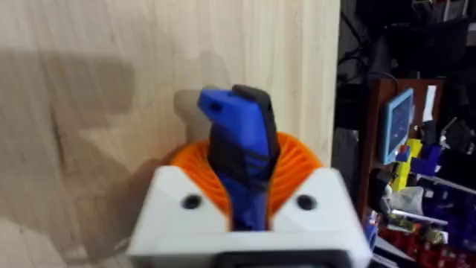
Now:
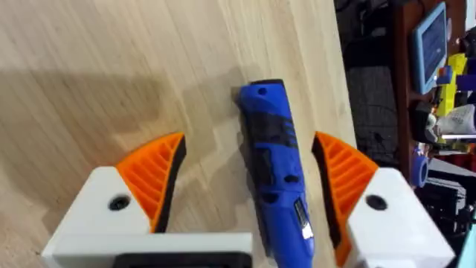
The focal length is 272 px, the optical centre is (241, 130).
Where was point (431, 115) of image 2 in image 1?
[388, 185]
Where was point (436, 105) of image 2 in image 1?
[392, 179]
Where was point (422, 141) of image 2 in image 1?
[376, 209]
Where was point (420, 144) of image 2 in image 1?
[373, 213]
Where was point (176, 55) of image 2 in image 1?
[188, 16]
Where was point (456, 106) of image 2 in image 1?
[407, 185]
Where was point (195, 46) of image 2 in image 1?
[209, 16]
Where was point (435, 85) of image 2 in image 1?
[394, 160]
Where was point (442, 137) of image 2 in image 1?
[393, 211]
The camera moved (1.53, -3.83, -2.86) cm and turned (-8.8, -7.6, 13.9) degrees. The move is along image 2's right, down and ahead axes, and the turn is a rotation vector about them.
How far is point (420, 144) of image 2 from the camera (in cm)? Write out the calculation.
In image 1: (373, 213)
Lens distortion: small
Without the rotation = (373, 213) rotated by (8.8, 7.6, -13.9) degrees = (429, 134)
Parallax in y = 134 - 144 = -10 px
Pixels from centre = 134 - 130 = 4 px
Depth = (focal length × move down - pixels from centre × move ahead) / parallax = (272 × (-3.83) - 4 × (-2.86)) / (-10) = (-1041.76 - (-11.44)) / (-10) = -1030.32 / (-10) = 103.0 cm
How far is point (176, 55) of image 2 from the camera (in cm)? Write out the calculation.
In image 1: (188, 16)
Lens distortion: small
Without the rotation = (188, 16) rotated by (8.8, 7.6, -13.9) degrees = (190, -20)
Parallax in y = -20 - 55 = -75 px
Pixels from centre = -20 - 130 = -150 px
Depth = (focal length × move down - pixels from centre × move ahead) / parallax = (272 × (-3.83) - (-150) × (-2.86)) / (-75) = (-1041.76 - 429) / (-75) = -1470.76 / (-75) = 19.6 cm
